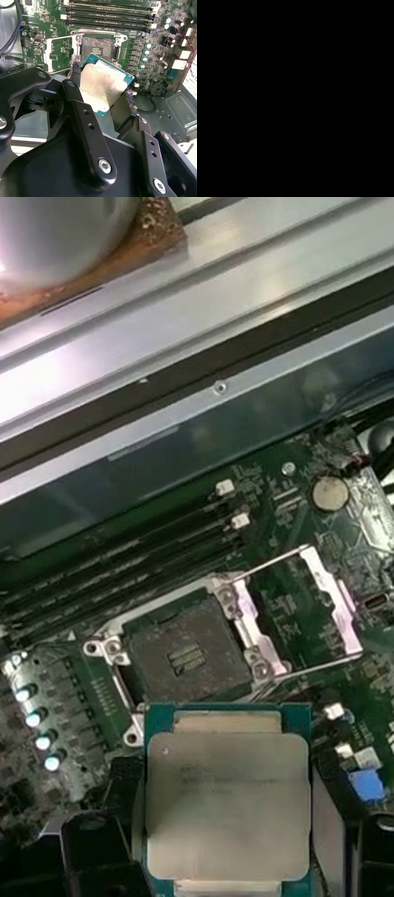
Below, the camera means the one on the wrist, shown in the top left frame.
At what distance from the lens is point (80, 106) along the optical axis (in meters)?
0.088

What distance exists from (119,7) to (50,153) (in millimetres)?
269

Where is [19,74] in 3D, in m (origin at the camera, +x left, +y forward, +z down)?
(0.045, 0.090, -0.014)

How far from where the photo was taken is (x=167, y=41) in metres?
0.293

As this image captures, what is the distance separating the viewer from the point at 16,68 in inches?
13.06

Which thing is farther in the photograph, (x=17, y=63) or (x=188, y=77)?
(x=17, y=63)

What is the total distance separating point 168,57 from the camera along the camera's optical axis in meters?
0.317

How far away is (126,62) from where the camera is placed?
32.3 cm

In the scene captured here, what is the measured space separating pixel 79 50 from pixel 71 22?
0.050m

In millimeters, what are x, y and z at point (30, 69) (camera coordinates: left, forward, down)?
(43, 100, -19)

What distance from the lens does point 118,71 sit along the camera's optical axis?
0.140 m

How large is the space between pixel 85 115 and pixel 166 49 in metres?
0.281

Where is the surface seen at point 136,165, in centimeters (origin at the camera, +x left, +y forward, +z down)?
(-1.9, 8.1, 3.3)

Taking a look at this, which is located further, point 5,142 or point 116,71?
point 116,71

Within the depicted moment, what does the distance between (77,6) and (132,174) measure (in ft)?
0.870

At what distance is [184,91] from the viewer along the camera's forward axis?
0.305 m

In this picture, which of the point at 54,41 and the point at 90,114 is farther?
the point at 54,41

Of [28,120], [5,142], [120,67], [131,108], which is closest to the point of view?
[5,142]

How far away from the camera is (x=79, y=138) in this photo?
2.80 inches

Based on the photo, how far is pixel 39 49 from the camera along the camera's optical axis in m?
0.300

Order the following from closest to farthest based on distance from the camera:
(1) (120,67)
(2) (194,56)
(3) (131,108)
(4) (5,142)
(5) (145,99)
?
(4) (5,142)
(3) (131,108)
(2) (194,56)
(1) (120,67)
(5) (145,99)

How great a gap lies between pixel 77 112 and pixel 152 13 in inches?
10.19

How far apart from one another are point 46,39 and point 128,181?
0.932 ft
